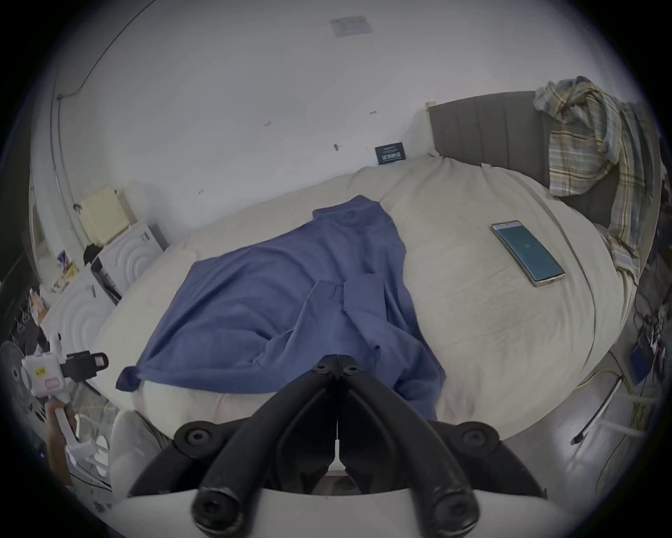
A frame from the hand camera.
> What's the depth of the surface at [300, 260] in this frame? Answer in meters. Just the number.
0.386
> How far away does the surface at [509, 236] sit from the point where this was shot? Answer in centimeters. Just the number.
26.6
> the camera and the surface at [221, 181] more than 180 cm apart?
No
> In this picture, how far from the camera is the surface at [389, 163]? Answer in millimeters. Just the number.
1087
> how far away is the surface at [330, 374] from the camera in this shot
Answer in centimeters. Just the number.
8.7
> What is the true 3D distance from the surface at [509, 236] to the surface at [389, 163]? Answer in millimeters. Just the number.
1014
